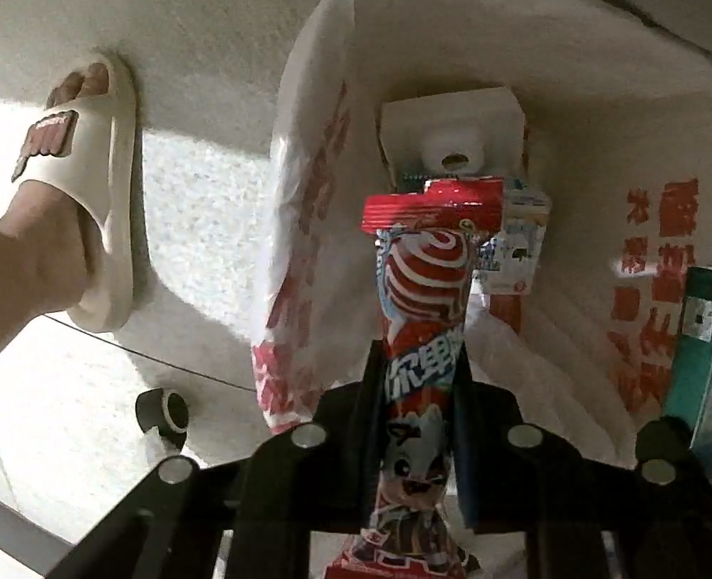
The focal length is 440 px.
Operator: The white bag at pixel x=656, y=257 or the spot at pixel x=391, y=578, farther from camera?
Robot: the white bag at pixel x=656, y=257
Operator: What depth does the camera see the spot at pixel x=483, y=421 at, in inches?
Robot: 3.3 in
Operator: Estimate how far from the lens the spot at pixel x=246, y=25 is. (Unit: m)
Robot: 0.310 m
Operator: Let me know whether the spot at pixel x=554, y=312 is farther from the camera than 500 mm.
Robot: nope
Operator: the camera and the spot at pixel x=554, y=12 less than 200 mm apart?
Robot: yep
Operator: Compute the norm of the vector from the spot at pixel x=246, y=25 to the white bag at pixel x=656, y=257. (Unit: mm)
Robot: 357 mm
